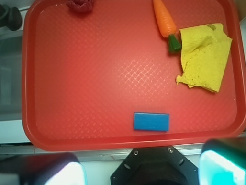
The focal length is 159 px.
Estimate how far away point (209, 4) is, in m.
0.300
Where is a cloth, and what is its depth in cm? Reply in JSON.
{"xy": [204, 58], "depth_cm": 27.9}
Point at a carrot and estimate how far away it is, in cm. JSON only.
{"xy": [164, 18], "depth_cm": 27.7}
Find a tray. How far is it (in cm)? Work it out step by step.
Pixel: (27, 85)
Opposite edges: (21, 72), (244, 62)
Apparent size = sqrt((244 - 21)^2 + (72 - 62)^2) = 223 px
Actual size: about 41.3 cm
Distance = focal length * actual size / apparent size = 159 * 41.3 / 223 = 29.4 cm
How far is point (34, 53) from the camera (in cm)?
29.1
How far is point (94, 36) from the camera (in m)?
0.294
